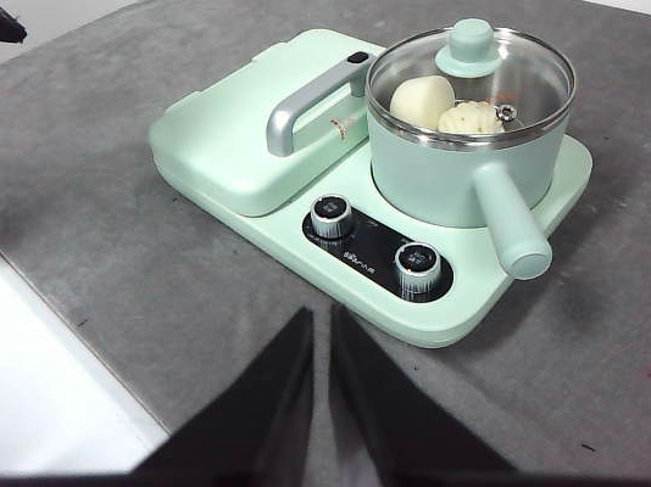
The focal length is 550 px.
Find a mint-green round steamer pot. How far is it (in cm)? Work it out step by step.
Location: (446, 179)
Edges: (450, 227), (479, 21)
Span in the image = sqrt((479 - 450)^2 + (227 - 21)^2) = 208 px
True span ≈ 15.6 cm
Distance = focal length * true span / span in the image = 550 * 15.6 / 208 = 41.2 cm
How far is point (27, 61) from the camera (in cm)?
84.9
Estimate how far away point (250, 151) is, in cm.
48.1
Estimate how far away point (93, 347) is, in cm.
45.7
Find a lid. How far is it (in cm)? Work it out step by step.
Location: (506, 67)
Edges: (367, 84), (576, 84)
Span in the image = 576 - 367 = 209 px
True span ≈ 15.5 cm
Distance = focal length * true span / span in the image = 550 * 15.5 / 209 = 40.8 cm
